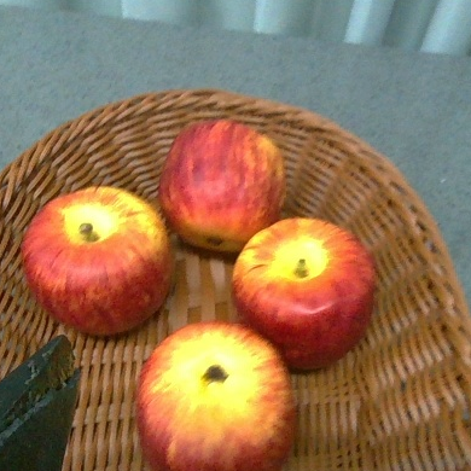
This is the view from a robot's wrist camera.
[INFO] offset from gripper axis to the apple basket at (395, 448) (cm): right: 6.8 and down: 12.0
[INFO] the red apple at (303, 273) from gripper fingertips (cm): 11.8
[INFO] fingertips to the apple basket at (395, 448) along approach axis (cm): 6.3
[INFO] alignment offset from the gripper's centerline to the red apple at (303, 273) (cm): right: 2.7 and down: 5.1
